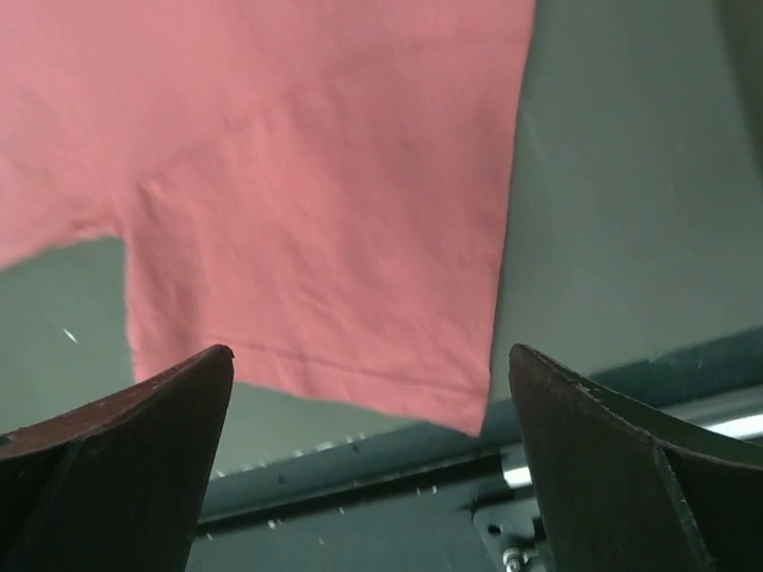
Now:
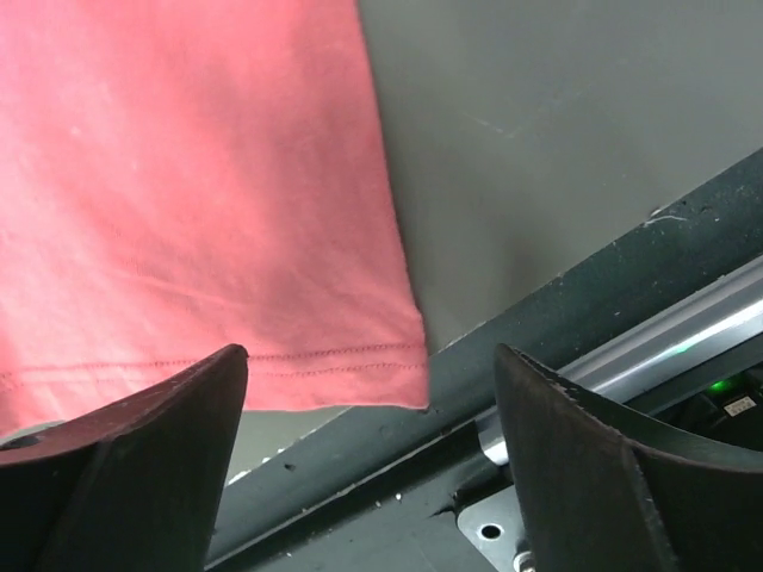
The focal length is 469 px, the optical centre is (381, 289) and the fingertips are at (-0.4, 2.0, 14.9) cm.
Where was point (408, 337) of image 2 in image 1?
[478, 387]
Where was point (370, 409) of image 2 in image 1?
[436, 427]
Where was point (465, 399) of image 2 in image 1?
[499, 435]
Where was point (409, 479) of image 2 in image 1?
[443, 481]
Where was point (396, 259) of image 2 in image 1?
[486, 336]
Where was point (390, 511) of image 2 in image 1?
[425, 499]
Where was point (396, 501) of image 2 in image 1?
[432, 493]
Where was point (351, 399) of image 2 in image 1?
[428, 417]
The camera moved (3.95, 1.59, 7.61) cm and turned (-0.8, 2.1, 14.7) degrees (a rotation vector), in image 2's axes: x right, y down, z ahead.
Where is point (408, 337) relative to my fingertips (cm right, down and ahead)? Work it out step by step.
Same point in image 1: (478, 387)
Lens distortion: small
Corrected for the turn = (478, 387) rotated by (0.8, -2.1, -14.7) degrees = (481, 354)
Disparity in x = 481 - 408 = 73 px
Pixels from centre = 481 - 381 = 100 px
Depth = (focal length * move right - pixels from centre * move ahead) / disparity = (469 * 3.95 - 100 * 7.61) / 73 = (1852.55 - 761) / 73 = 1091.55 / 73 = 15.0 cm
Right of the camera = (x - centre x) * depth / focal length = (408 - 381) * 15.0 / 469 = 0.9 cm
Down from the camera = (y - centre y) * depth / focal length = (337 - 289) * 15.0 / 469 = 1.5 cm
From the fingertips = (right, down, depth) - fingertips = (0.9, 1.5, 15.0) - (-0.4, 2.0, 14.9) = (1.3, -0.5, 0.1) cm
Would the fingertips close on that exact spot? yes
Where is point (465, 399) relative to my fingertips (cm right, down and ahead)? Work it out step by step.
Same point in image 1: (499, 435)
Lens distortion: small
Corrected for the turn = (499, 435) rotated by (0.8, -2.1, -14.7) degrees = (512, 395)
Disparity in x = 512 - 465 = 47 px
Pixels from centre = 512 - 381 = 131 px
Depth = (focal length * move right - pixels from centre * move ahead) / disparity = (469 * 3.95 - 131 * 7.61) / 47 = (1852.55 - 996.91) / 47 = 855.64 / 47 = 18.2 cm
Right of the camera = (x - centre x) * depth / focal length = (465 - 381) * 18.2 / 469 = 3.3 cm
Down from the camera = (y - centre y) * depth / focal length = (399 - 289) * 18.2 / 469 = 4.3 cm
From the fingertips = (right, down, depth) - fingertips = (3.3, 4.3, 18.2) - (-0.4, 2.0, 14.9) = (3.7, 2.3, 3.3) cm
Would the fingertips close on that exact spot? no
